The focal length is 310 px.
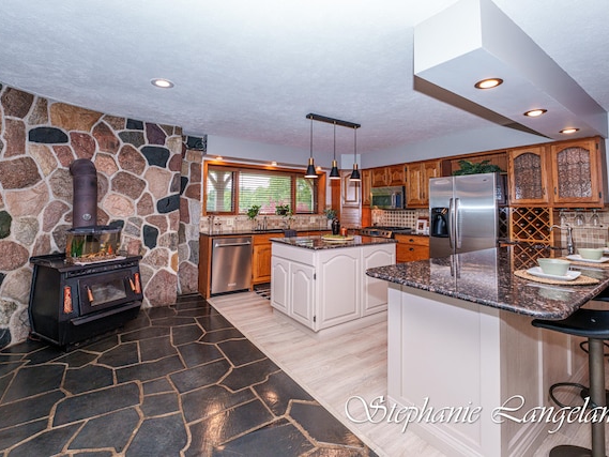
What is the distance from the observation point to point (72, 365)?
255 centimetres

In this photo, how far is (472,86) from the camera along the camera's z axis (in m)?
1.92

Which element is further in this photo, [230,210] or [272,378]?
[230,210]

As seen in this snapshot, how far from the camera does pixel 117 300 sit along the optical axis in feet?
10.3

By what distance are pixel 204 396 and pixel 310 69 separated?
254 centimetres

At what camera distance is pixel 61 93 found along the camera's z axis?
3030mm

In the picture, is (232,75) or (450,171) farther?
(450,171)

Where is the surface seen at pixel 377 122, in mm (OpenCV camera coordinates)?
(920, -1334, 3869)

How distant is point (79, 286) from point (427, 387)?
2.95 meters

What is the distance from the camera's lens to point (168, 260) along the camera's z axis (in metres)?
4.15

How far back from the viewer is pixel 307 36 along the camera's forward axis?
2.00 metres

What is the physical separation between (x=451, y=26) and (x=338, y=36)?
69 centimetres

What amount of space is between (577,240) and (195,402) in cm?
442

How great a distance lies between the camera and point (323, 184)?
633cm

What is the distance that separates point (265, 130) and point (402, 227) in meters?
2.99

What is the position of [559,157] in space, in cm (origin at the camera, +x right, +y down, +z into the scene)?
(298, -82, 355)

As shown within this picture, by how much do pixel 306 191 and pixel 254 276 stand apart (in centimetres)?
225

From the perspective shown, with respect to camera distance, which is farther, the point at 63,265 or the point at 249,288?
the point at 249,288

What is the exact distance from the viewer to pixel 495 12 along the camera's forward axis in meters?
1.63

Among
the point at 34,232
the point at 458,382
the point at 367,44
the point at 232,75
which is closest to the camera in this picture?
the point at 458,382

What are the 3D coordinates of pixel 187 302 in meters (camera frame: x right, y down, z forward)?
(-1.60, 1.01, 4.28)

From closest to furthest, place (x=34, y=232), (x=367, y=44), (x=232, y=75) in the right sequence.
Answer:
(x=367, y=44)
(x=232, y=75)
(x=34, y=232)

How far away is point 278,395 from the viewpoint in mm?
2123
